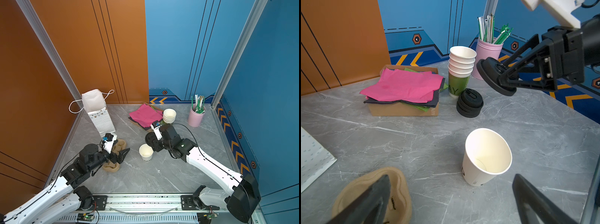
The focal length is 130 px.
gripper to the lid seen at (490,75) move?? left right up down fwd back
right: 0.071 m, up: 0.038 m and forward: 0.161 m
